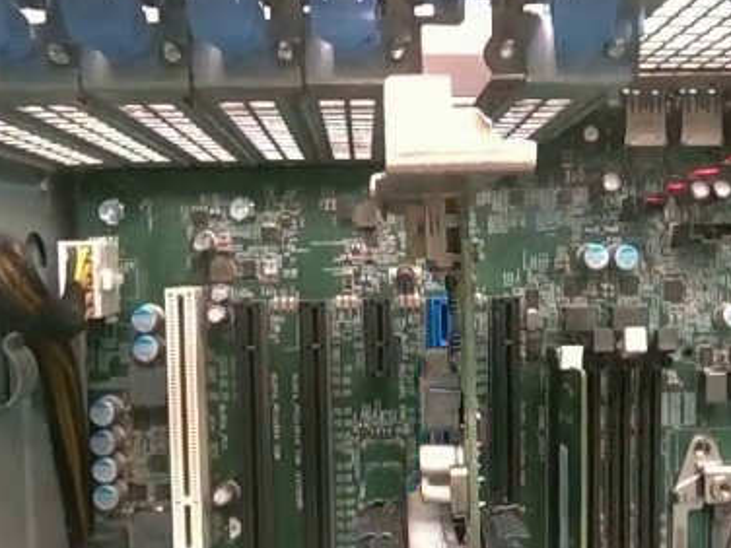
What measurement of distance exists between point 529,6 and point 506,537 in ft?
0.320

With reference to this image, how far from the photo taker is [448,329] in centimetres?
24.3

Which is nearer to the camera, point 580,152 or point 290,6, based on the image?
point 290,6

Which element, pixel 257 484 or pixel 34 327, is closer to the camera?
pixel 34 327

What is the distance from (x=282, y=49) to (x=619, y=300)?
0.156m

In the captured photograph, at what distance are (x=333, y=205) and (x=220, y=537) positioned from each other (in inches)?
4.52

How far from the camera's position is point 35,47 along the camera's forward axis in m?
0.140

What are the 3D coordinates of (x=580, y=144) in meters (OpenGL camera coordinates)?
(0.070, 0.042, -0.248)

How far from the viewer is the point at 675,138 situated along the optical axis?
239 millimetres

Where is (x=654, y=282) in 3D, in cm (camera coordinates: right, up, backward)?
(9.6, -0.3, -25.0)

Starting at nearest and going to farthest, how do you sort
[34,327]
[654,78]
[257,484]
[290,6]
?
[290,6] → [34,327] → [654,78] → [257,484]

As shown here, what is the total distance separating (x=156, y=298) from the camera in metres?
0.250

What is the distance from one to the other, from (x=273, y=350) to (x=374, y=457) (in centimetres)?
4.8

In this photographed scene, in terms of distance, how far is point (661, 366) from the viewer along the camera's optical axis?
9.30 inches

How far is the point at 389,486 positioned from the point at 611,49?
0.160 m

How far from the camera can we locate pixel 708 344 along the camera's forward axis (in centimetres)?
24.9

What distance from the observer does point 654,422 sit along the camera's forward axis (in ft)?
0.805

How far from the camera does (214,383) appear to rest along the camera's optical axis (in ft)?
0.818

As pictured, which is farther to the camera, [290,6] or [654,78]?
[654,78]

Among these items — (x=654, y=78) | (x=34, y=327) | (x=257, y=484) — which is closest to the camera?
(x=34, y=327)

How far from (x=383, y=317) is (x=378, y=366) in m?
0.016

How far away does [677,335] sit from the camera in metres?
0.250

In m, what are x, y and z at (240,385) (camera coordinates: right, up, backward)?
(-0.040, -0.036, -0.247)
